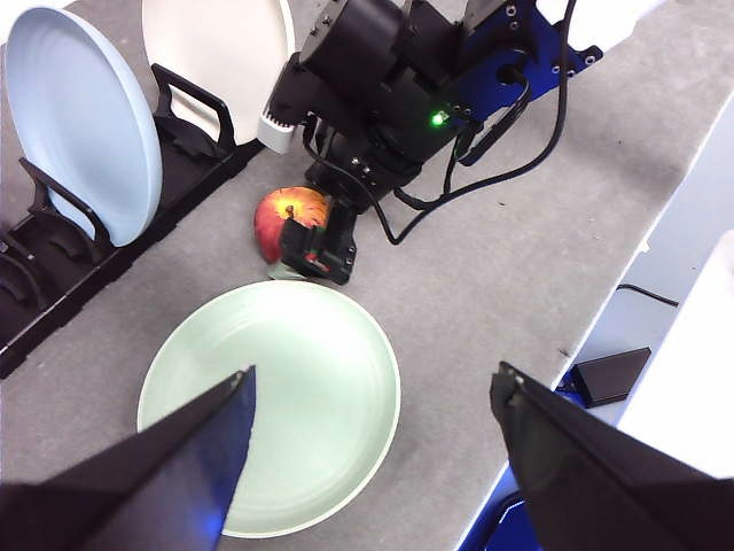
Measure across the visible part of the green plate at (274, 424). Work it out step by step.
True size: about 19.9 cm
Opposite edges: (201, 307), (356, 496)
Size in pixels = sqrt((356 - 201)^2 + (496 - 307)^2) = 244 px
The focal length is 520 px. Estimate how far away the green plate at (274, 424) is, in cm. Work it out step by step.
Depth = focal length * true size / size in pixels = 520 * 19.9 / 244 = 42.4 cm
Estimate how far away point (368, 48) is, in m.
0.30
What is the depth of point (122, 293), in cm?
48.6
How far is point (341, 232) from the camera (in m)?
0.42
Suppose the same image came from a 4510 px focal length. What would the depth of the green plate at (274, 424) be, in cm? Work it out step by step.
Depth = focal length * true size / size in pixels = 4510 * 19.9 / 244 = 367.8 cm
